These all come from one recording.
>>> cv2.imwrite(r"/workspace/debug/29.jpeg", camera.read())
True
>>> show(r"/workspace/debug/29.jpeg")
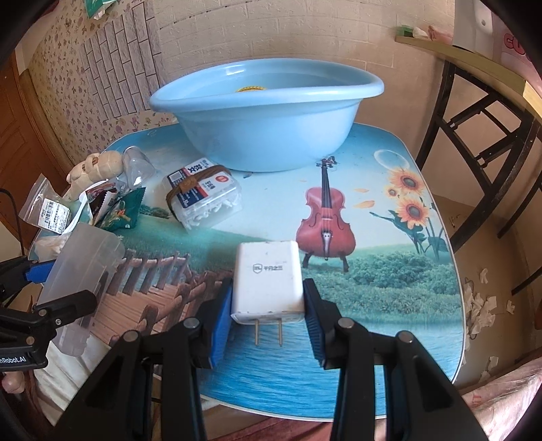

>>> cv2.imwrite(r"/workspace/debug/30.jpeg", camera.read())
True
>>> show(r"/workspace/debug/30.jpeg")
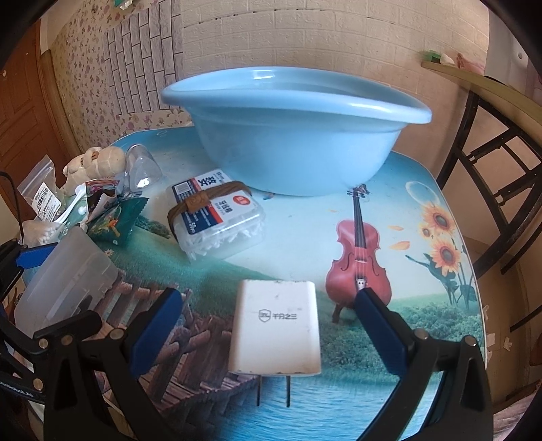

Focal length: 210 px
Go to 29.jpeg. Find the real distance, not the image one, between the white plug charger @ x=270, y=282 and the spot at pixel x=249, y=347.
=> 4.4 centimeters
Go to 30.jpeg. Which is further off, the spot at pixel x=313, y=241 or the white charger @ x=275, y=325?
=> The spot at pixel x=313, y=241
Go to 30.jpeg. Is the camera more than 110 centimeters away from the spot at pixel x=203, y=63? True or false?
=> False
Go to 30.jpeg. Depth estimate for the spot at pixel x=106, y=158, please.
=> 18.7 centimeters
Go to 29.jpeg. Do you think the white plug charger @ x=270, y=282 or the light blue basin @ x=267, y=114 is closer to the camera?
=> The white plug charger
